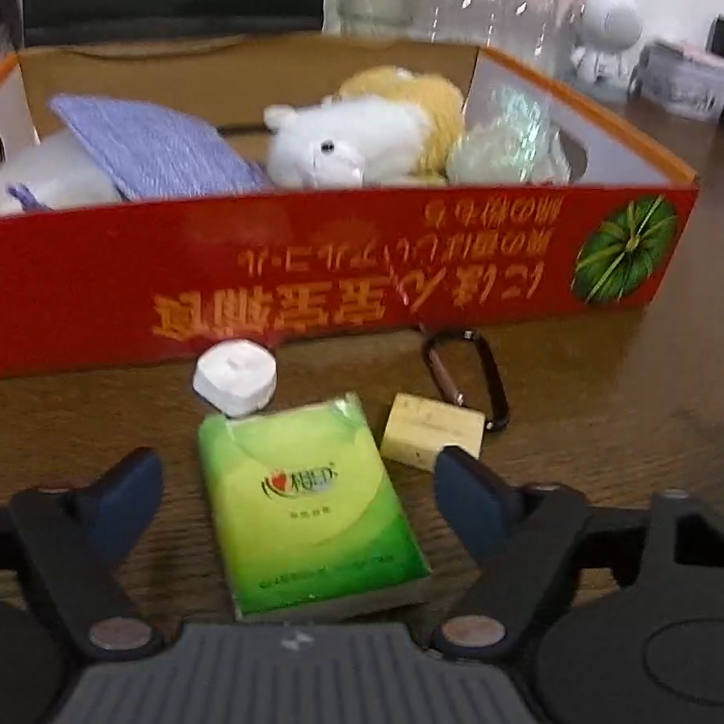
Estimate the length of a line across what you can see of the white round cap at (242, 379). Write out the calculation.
Real span ≈ 3.0 cm
Edges: (192, 379), (276, 379)
Span in pixels = 276 − 192 = 84 px
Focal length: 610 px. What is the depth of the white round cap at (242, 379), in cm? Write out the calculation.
Distance = focal length × real span / span in pixels = 610 × 3.0 / 84 = 21.8 cm
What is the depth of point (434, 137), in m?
0.312
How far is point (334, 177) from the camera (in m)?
0.287
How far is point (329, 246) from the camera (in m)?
0.203
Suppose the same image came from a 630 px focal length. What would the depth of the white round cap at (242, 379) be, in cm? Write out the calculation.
Distance = focal length × real span / span in pixels = 630 × 3.0 / 84 = 22.5 cm
